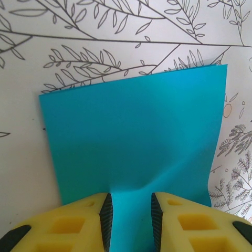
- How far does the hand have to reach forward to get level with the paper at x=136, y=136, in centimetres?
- Close to 1.1 centimeters.
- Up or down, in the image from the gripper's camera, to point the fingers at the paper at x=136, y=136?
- The gripper should go up.
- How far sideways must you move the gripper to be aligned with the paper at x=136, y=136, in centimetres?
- About 0.2 centimeters to the right, I think.
